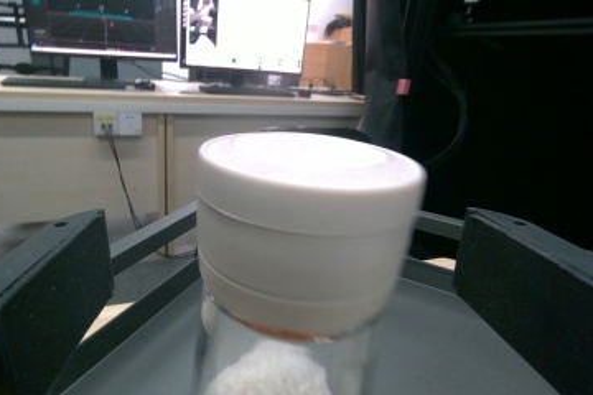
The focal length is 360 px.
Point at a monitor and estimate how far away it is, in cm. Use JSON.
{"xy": [109, 30], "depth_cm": 157.5}
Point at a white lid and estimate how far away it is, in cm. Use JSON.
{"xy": [312, 196], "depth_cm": 8.5}
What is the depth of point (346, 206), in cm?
8.6
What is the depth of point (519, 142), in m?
1.19
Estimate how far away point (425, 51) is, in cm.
130.0
